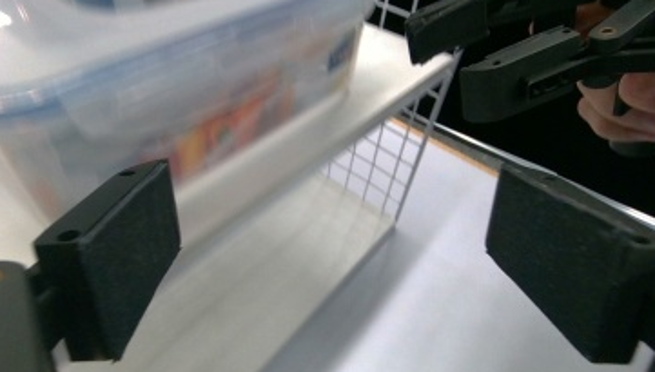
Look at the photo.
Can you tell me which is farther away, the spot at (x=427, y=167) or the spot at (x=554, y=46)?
The spot at (x=427, y=167).

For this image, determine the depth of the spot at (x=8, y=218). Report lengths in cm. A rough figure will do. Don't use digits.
Fifteen centimetres.

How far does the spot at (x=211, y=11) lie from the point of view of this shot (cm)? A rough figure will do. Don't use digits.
Fourteen centimetres.

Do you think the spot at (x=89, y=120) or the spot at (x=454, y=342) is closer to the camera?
The spot at (x=89, y=120).

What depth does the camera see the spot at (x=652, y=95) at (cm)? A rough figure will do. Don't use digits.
Eighteen centimetres.

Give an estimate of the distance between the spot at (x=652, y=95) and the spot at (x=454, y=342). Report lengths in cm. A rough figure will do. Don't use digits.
Twenty-five centimetres.

